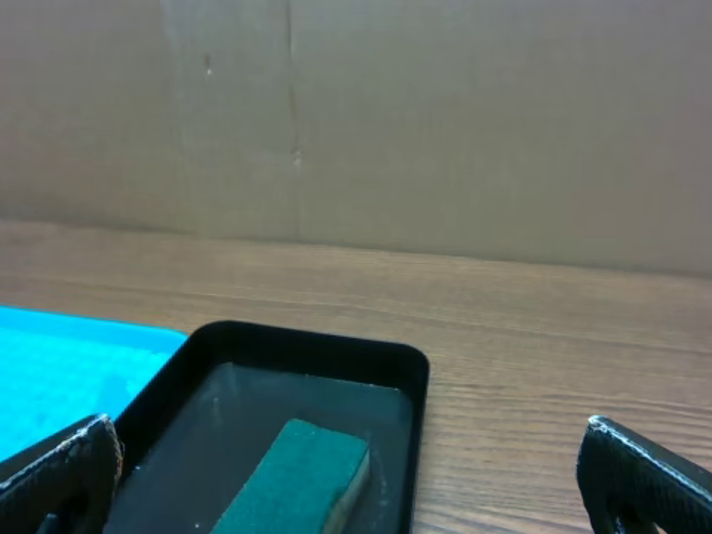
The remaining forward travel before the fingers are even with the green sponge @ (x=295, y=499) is 11.0 centimeters.
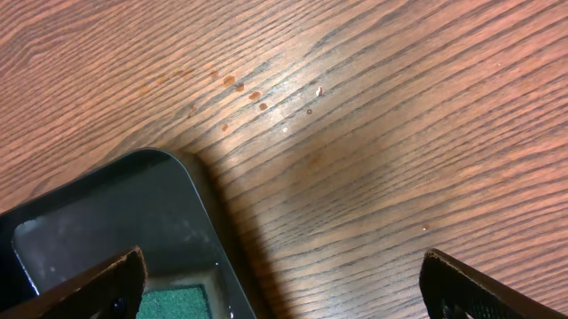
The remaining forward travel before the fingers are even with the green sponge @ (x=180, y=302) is 5.7 centimeters.
